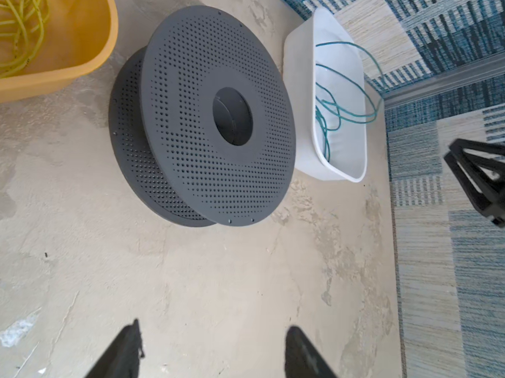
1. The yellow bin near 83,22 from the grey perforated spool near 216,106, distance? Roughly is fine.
~13 cm
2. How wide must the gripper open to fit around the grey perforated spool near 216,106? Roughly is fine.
~20 cm
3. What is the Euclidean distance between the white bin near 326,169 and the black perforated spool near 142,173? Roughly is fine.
~26 cm
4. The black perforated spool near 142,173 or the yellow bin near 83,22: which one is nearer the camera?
the yellow bin
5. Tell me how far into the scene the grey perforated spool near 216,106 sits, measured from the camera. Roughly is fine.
~28 cm
